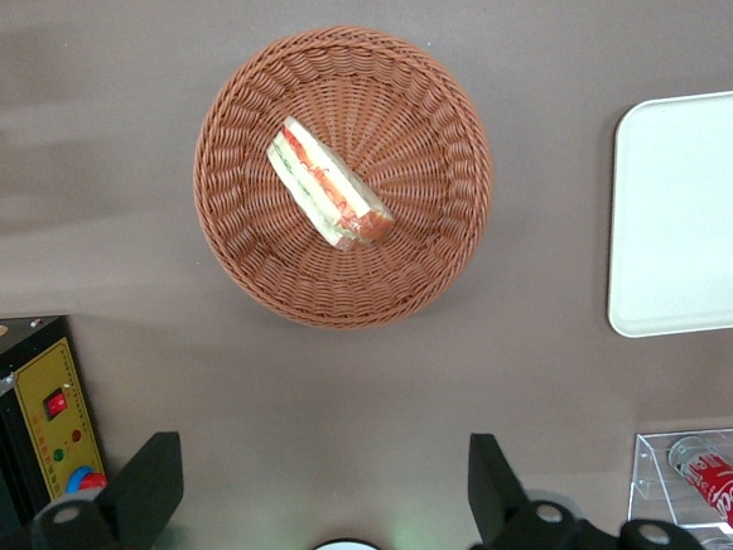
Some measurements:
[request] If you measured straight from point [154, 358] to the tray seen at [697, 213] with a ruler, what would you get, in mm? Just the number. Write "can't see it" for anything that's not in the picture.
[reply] 653
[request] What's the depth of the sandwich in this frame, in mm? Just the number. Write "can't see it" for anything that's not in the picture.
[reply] 433
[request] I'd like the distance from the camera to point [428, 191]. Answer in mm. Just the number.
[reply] 524
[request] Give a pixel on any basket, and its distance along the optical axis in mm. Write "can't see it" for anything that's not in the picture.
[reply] [249, 247], 528 millimeters
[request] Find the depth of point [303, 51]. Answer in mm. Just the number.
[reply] 449
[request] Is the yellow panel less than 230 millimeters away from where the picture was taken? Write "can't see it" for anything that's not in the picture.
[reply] no
